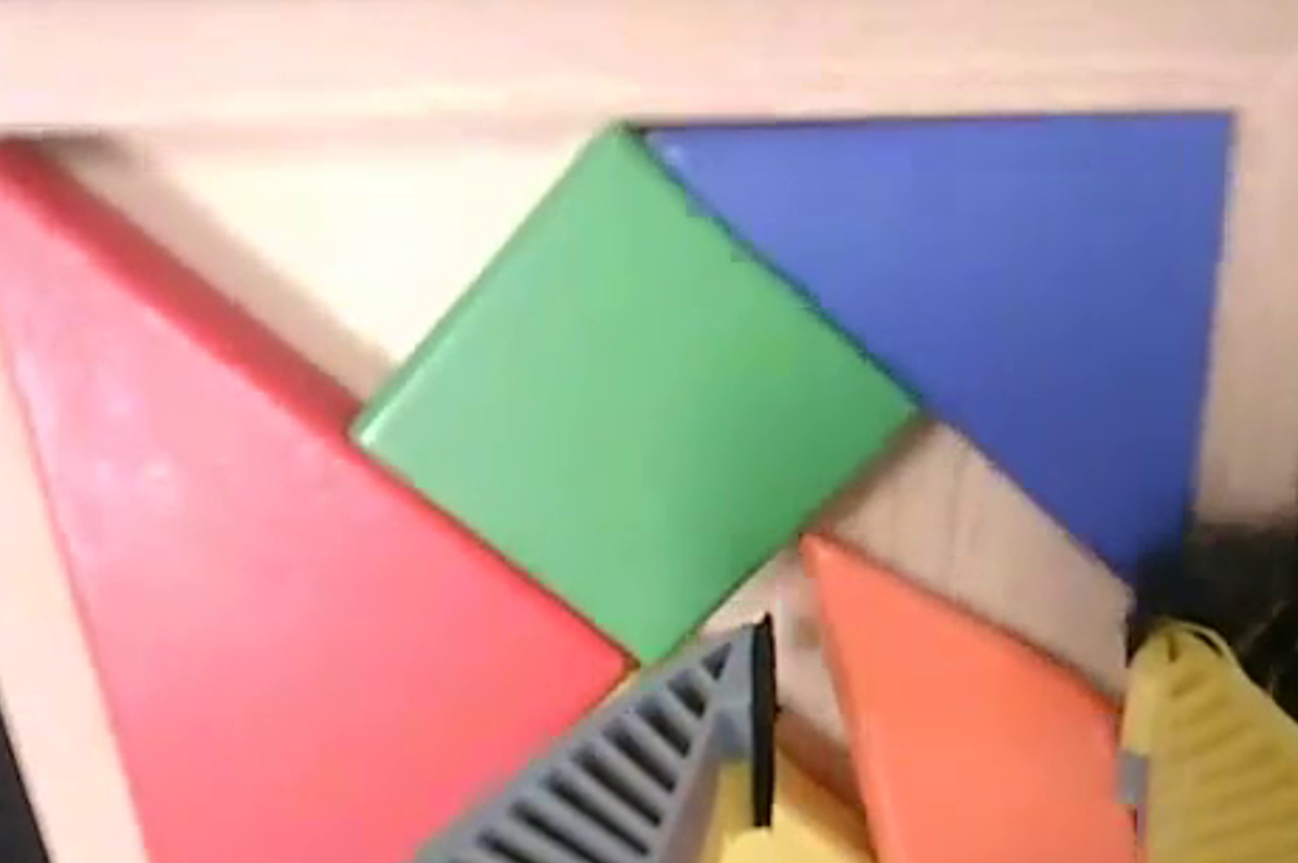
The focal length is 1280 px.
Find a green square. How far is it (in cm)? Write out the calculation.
Pixel: (627, 390)
Endpoints: (480, 273), (787, 539)
Apparent size = √((787 - 480)² + (539 - 273)²) = 406 px
Physical size ≈ 3.5 cm
Depth = focal length · physical size / apparent size = 1280 · 3.5 / 406 = 11.0 cm
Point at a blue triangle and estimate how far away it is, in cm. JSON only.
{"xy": [1051, 277], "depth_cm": 11.1}
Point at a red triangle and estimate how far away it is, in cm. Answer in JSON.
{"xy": [232, 661], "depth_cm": 11.8}
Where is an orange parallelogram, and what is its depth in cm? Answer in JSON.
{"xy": [994, 799], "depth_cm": 13.0}
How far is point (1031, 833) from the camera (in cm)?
13.2
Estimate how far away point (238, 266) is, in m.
0.110
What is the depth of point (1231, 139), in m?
0.106
